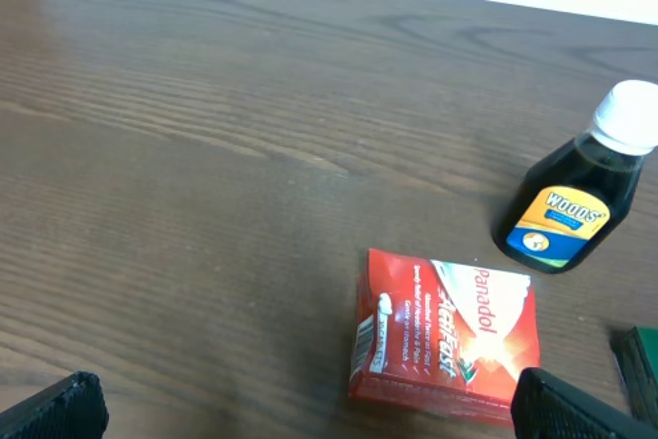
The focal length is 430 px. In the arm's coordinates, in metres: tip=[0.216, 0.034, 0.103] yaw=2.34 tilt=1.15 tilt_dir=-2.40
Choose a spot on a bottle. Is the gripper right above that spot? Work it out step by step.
Bottle: at (570, 204)
Where the gripper would land: below the picture
Error right in the picture ≈ 0.145 m
Error up in the picture ≈ 0.121 m
Picture right, in the arm's axes = (cos(yaw), sin(yaw)) = (cos(2.34), sin(2.34)) = (-0.696, 0.718)
Picture up, in the arm's axes = (-sin(yaw), cos(yaw)) = (-0.718, -0.696)
Move = error right * picture right + error up * picture up = 0.145 * (-0.696, 0.718) + 0.121 * (-0.718, -0.696) = (-0.188, 0.020) m
Goal = tip + move = (0.216, 0.034) + (-0.188, 0.020) = (0.028, 0.054) m
Length of the move = sqrt((-0.188)^2 + 0.020^2) = 0.189 m
Lined up (within 0.02 m)? 0.189 >= 0.02, so no
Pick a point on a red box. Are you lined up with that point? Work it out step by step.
Red box: at (447, 346)
Where the gripper would land: below the picture
Error right in the picture ≈ 0.073 m
Error up in the picture ≈ 0.053 m
Picture right, in the arm's axes = (cos(yaw), sin(yaw)) = (cos(2.34), sin(2.34)) = (-0.696, 0.718)
Picture up, in the arm's axes = (-sin(yaw), cos(yaw)) = (-0.718, -0.696)
Move = error right * picture right + error up * picture up = 0.073 * (-0.696, 0.718) + 0.053 * (-0.718, -0.696) = (-0.089, 0.016) m
Goal = tip + move = (0.216, 0.034) + (-0.089, 0.016) = (0.127, 0.050) m
Length of the move = sqrt((-0.089)^2 + 0.016^2) = 0.090 m
Lined up (within 0.02 m)? 0.090 >= 0.02, so no
